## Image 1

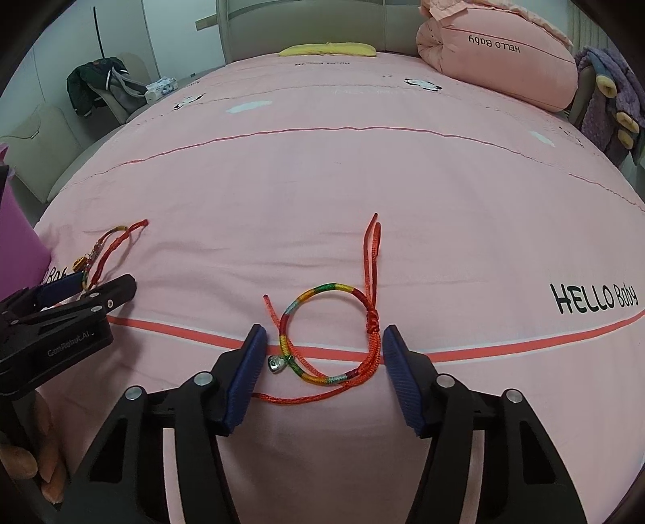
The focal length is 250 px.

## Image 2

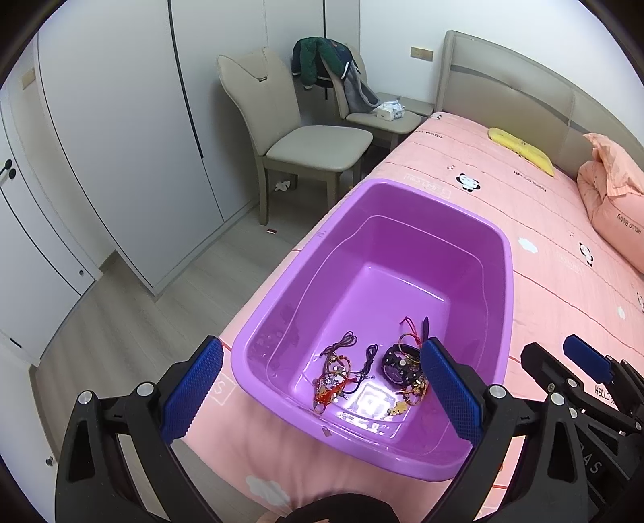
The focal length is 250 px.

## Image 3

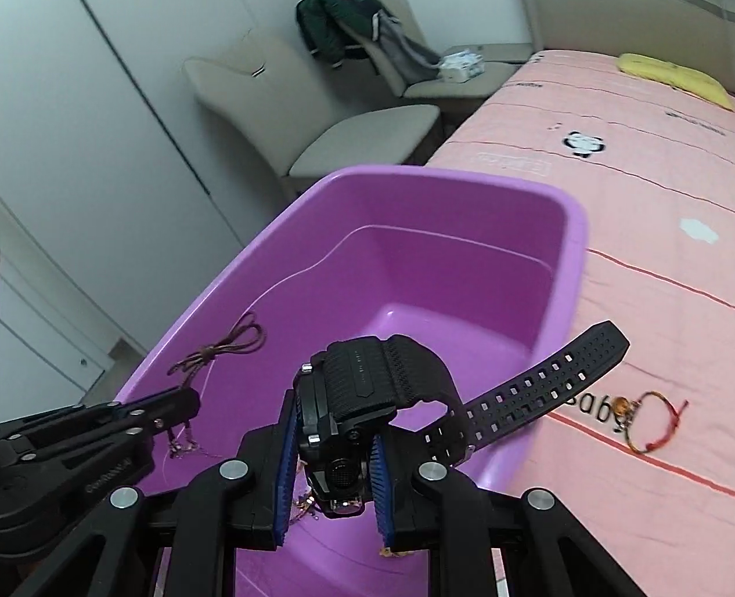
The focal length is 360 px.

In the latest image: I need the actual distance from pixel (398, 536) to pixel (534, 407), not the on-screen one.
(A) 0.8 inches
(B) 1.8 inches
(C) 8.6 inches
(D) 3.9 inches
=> D
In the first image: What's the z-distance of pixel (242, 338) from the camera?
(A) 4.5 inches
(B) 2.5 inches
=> A
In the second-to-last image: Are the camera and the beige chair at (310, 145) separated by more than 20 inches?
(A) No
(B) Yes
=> B
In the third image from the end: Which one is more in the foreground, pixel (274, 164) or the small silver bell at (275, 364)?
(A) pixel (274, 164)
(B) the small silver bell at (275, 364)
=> B
